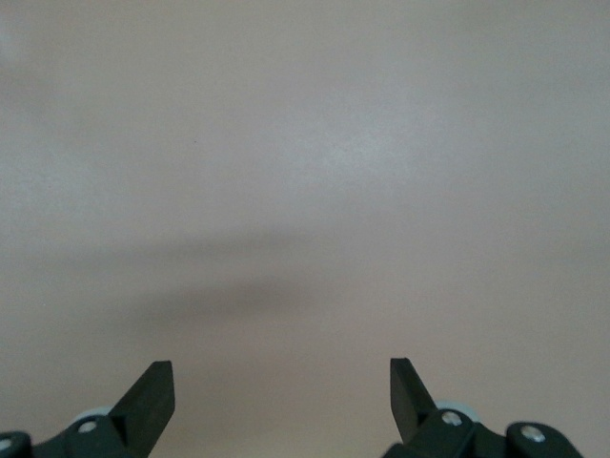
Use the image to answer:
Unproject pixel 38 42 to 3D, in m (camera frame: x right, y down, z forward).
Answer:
(-0.425, -0.297, 0.579)

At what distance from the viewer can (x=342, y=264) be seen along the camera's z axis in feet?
2.04

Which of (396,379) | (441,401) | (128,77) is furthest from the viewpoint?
(441,401)

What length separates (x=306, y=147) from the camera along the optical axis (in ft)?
1.97

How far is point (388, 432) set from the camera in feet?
2.14

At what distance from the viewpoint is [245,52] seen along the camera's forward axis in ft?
1.91

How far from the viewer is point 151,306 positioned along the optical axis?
24.64 inches

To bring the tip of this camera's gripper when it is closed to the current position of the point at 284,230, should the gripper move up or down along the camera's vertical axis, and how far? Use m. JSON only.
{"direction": "up", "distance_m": 0.060}

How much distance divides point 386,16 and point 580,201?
44.3 centimetres

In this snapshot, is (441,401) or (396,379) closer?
(396,379)

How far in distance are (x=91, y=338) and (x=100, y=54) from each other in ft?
1.54

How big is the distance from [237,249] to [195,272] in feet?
0.27

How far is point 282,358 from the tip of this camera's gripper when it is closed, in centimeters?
50.1

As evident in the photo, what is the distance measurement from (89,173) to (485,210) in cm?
65.9

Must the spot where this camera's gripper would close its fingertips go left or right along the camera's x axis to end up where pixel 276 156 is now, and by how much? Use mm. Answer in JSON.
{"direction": "left", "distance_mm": 39}

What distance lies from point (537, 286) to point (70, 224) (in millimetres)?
797

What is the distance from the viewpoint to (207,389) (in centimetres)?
64.2

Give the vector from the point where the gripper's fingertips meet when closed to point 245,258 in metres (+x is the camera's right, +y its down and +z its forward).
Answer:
(-0.093, -0.014, 0.454)

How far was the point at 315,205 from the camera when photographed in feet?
2.00

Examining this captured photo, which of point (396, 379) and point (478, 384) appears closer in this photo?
point (396, 379)

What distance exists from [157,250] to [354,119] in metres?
0.39

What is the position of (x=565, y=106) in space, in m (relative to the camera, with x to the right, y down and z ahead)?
(0.421, -0.202, 0.595)

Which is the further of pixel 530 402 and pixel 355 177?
pixel 530 402

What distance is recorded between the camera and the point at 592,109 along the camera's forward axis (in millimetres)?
596

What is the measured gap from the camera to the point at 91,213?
60.8 cm

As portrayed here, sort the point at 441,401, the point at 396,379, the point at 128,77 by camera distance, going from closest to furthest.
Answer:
the point at 396,379 < the point at 128,77 < the point at 441,401

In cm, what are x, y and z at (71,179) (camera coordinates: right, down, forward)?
(-38.8, -8.3, 60.2)
